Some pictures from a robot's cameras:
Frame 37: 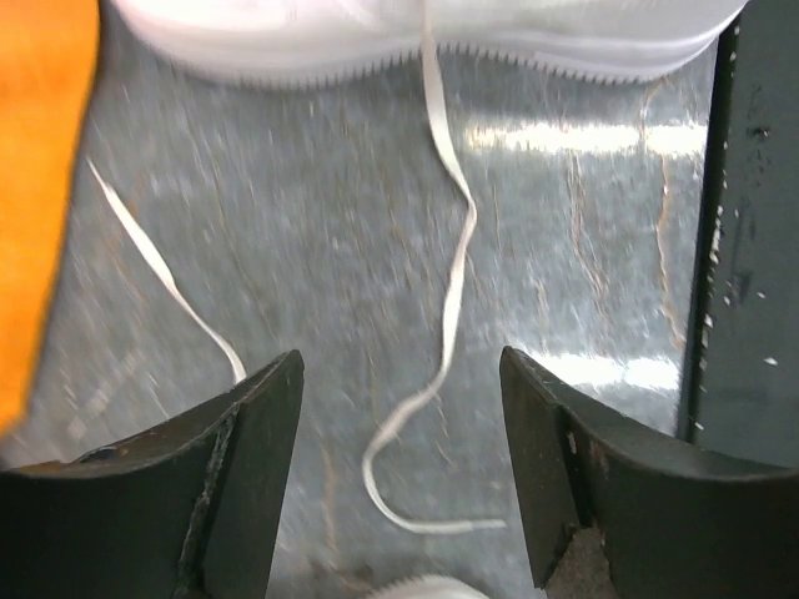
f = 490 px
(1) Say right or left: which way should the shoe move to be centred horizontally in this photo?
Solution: Right
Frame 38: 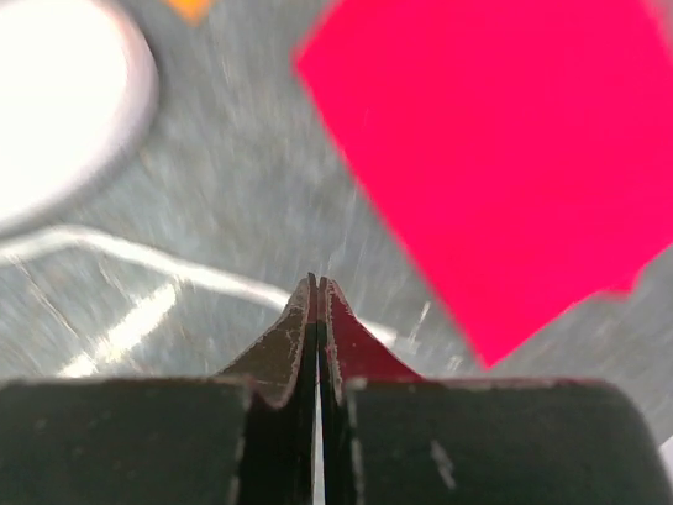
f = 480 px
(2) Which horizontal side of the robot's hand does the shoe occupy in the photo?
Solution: Left
